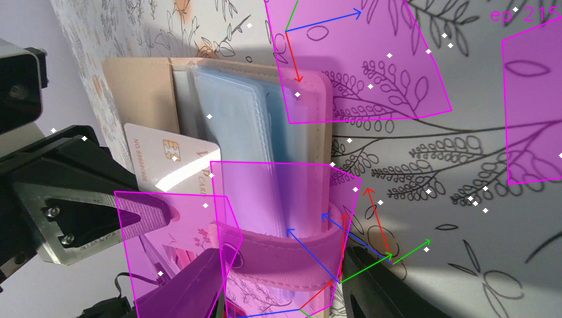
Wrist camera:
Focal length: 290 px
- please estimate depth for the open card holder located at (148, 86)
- Somewhere near 6.2 in.
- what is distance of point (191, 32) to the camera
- 5.3 in.
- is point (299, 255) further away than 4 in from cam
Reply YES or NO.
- NO
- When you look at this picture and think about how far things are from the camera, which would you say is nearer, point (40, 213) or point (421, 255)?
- Point (421, 255).
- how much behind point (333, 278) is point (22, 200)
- Roughly 2.4 in.
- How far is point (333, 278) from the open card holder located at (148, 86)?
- About 5.4 in, straight-line.
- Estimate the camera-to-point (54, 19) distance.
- Close to 24.5 in.
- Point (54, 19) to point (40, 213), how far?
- ~27.0 in
